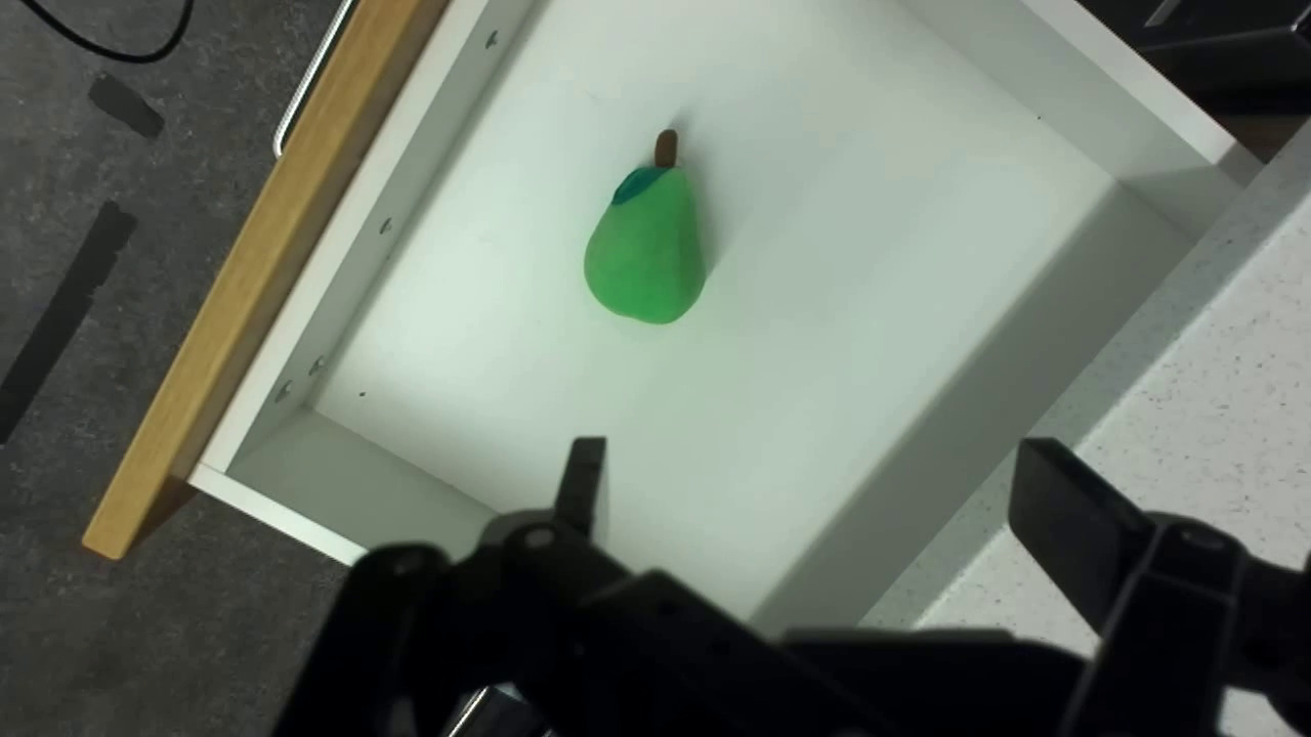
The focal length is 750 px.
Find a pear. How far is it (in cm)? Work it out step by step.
Location: (643, 262)
Endpoints: (590, 239), (696, 222)
Span in the image = √((696 − 590)² + (239 − 222)²) = 107 px
True span ≈ 5.8 cm
Distance = focal length × true span / span in the image = 750 × 5.8 / 107 = 40.7 cm
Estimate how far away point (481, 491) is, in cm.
47.1
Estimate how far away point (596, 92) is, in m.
0.398
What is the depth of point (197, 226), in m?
1.130
